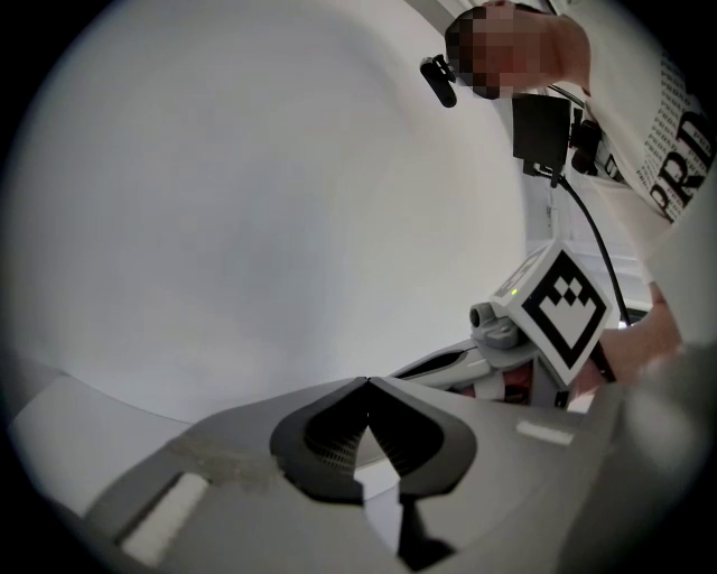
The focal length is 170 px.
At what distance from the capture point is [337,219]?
0.22 meters

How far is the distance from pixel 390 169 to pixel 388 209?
0.08m

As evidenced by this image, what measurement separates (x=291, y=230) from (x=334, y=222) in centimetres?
5.9

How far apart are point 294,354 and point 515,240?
1.02 m

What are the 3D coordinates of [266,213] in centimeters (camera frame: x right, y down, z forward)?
(-10.8, -8.6, 17.0)

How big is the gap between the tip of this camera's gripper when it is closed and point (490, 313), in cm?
10.7

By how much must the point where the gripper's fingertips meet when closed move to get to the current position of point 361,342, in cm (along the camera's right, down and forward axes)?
(-0.7, 3.4, 15.7)

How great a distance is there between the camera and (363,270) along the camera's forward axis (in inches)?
10.01

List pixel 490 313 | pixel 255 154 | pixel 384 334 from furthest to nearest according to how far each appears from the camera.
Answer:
1. pixel 384 334
2. pixel 255 154
3. pixel 490 313

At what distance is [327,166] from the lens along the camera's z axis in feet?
0.66

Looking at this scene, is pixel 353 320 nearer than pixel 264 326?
No

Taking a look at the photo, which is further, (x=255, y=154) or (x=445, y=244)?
(x=445, y=244)

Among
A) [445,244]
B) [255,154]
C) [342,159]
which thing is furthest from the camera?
[445,244]

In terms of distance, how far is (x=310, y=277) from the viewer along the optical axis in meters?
0.21

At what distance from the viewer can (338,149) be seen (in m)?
0.20

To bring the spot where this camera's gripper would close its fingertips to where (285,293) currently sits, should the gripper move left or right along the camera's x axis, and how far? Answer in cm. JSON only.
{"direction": "left", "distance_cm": 9.9}

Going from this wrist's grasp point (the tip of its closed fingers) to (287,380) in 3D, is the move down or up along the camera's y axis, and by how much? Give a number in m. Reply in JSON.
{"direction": "down", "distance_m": 0.072}

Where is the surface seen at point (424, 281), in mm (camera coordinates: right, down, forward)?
(130, -14, 335)

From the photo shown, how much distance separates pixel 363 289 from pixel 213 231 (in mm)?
208

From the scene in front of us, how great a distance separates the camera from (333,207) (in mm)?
214

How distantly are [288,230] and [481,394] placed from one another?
248mm

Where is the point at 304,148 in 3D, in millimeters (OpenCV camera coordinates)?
(-74, -185, 179)

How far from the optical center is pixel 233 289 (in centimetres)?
16.1

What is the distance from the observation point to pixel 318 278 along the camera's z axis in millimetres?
216

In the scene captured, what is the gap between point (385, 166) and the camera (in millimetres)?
254

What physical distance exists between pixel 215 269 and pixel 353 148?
253mm

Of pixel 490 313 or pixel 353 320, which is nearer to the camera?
pixel 490 313
